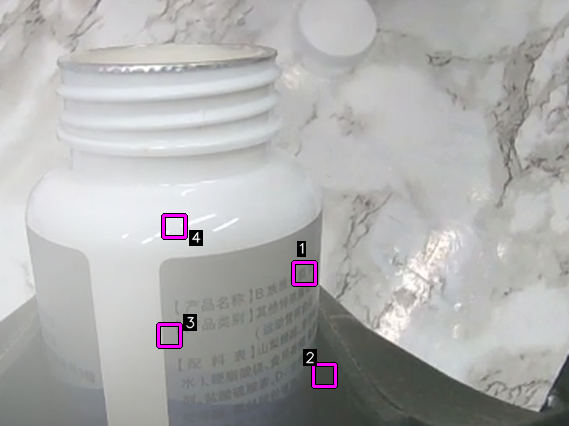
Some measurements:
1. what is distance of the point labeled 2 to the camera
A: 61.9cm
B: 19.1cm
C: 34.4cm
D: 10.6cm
D
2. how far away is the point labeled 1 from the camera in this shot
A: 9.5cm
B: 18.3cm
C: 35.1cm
A
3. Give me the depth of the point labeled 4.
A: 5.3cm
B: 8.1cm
B
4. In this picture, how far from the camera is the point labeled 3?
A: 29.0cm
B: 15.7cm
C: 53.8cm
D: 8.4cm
D
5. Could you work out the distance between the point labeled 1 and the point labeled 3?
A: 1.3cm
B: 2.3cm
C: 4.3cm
B
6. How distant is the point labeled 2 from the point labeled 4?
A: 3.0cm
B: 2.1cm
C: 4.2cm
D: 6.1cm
C
